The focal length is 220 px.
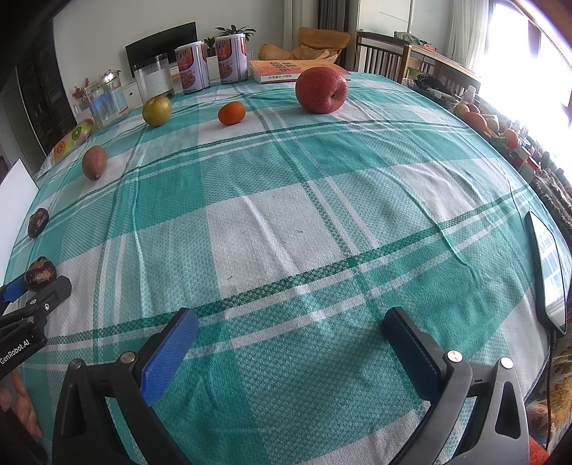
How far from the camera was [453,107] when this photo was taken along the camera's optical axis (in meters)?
0.45

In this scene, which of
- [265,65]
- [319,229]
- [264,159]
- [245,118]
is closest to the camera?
[319,229]

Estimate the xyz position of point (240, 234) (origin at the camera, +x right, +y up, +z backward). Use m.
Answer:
(-0.032, 0.008, -0.140)

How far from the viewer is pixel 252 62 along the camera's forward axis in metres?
0.38

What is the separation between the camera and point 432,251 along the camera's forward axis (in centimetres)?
13.1

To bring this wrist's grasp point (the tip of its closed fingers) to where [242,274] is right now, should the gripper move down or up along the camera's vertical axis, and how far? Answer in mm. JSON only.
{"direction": "up", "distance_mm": 20}

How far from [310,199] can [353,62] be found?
242.7cm

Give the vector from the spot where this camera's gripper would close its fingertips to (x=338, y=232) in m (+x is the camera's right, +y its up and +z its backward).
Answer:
(0.031, 0.046, -0.012)

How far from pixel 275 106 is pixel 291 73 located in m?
0.17

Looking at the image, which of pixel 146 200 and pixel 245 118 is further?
pixel 245 118

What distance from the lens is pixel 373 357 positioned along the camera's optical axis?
9.6 cm

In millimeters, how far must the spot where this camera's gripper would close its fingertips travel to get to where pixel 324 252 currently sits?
38

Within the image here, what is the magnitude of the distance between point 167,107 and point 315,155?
0.803 feet

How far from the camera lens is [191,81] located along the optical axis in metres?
0.33

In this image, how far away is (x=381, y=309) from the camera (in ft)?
0.36

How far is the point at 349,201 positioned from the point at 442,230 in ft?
0.26

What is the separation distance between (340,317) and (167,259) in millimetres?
112

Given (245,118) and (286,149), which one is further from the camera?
(245,118)

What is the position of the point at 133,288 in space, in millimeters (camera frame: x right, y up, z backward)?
(-102, -28, -115)

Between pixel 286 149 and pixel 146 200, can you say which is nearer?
pixel 146 200

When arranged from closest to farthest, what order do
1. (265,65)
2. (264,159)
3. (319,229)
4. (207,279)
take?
(207,279)
(319,229)
(264,159)
(265,65)

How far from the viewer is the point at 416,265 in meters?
0.13

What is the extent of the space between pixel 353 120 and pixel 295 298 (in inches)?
9.54

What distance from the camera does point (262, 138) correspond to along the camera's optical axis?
21.0 centimetres

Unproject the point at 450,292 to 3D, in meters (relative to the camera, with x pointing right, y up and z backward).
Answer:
(0.106, -0.030, -0.114)

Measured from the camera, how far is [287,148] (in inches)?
7.80

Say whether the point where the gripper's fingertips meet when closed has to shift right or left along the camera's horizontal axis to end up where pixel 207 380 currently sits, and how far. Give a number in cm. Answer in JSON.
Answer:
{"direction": "left", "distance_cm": 4.2}
